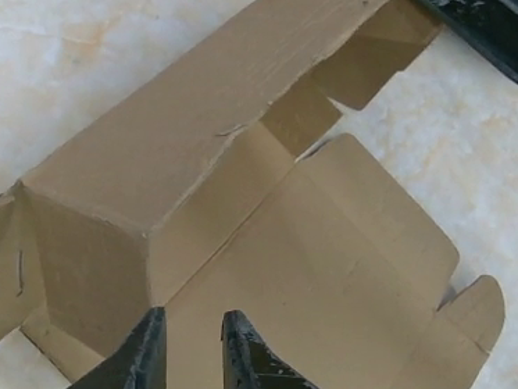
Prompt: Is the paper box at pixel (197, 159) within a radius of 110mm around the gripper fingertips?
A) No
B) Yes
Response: B

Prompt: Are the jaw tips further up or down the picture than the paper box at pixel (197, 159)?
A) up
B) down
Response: B

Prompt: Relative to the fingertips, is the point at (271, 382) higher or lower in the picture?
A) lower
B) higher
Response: A

